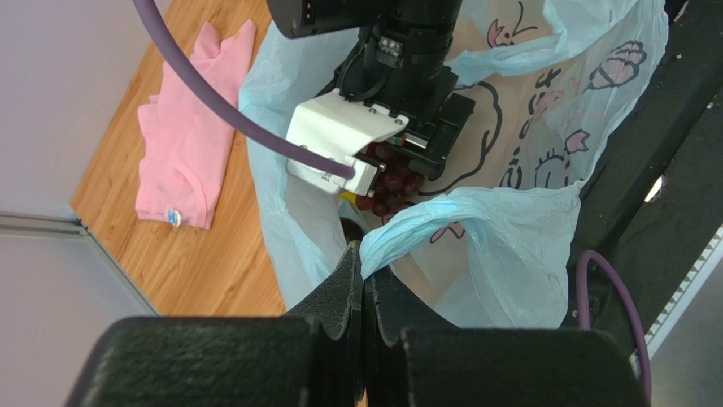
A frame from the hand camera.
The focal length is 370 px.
In the real scene, the spot at column 143, row 104 and the spot at column 221, row 370 are separated by 78 centimetres, point to point.
Of the spot at column 586, row 333 and the spot at column 81, row 267, the one in front from the camera's view is the spot at column 586, row 333.
The range from the camera to the spot at column 450, row 121 is 28 centimetres.
